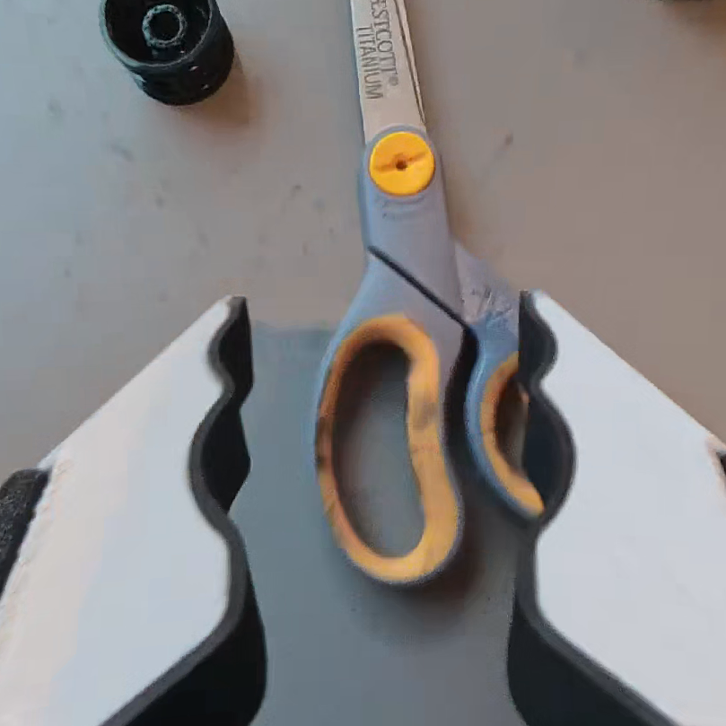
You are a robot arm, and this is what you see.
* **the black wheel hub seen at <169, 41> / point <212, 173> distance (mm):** 35
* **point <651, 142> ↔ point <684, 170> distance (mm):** 12
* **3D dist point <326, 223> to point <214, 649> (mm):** 149
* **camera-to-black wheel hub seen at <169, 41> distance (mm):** 194
